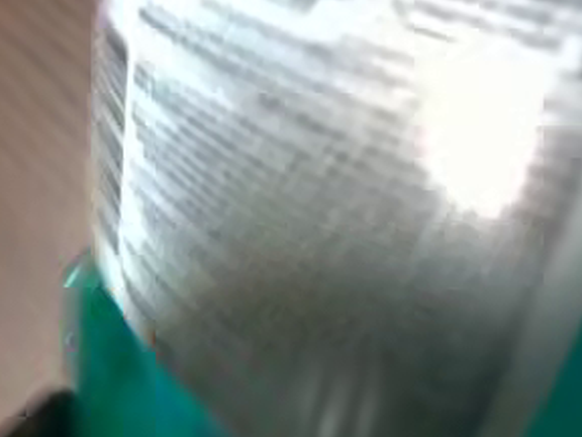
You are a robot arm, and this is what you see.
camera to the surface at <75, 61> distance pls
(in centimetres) That's 10.1 cm.
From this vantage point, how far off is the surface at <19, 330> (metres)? About 0.136 m.
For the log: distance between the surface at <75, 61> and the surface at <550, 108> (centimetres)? Best guess: 7.1 cm.
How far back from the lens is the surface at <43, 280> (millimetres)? 126 mm, roughly.
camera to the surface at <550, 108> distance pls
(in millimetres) It's roughly 64 mm from the lens.
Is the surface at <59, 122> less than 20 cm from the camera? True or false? True
